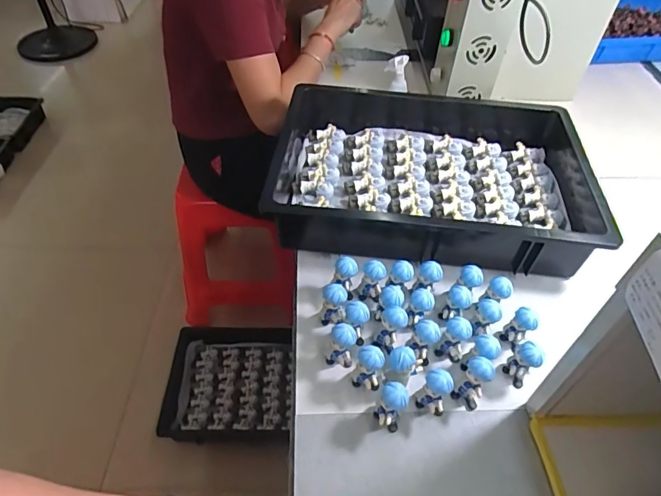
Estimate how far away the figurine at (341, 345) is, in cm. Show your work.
Edges: (341, 322), (332, 365)
Actual size ≈ 4.9 cm
Apparent size = sqrt((341 - 332)^2 + (365 - 322)^2) = 44 px
Focal length ≈ 460 px
Depth = focal length * actual size / apparent size = 460 * 4.9 / 44 = 51.2 cm
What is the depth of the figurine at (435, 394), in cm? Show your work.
Edges: (438, 368), (420, 408)
Actual size ≈ 4.6 cm
Apparent size = sqrt((438 - 420)^2 + (408 - 368)^2) = 44 px
Depth = focal length * actual size / apparent size = 460 * 4.6 / 44 = 48.1 cm
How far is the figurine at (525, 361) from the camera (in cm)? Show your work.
Edges: (543, 350), (512, 383)
Actual size ≈ 5.0 cm
Apparent size = sqrt((543 - 512)^2 + (383 - 350)^2) = 45 px
Depth = focal length * actual size / apparent size = 460 * 5.0 / 45 = 51.1 cm
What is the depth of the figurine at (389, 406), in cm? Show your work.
Edges: (398, 381), (383, 426)
Actual size ≈ 4.8 cm
Apparent size = sqrt((398 - 383)^2 + (426 - 381)^2) = 47 px
Depth = focal length * actual size / apparent size = 460 * 4.8 / 47 = 47.0 cm
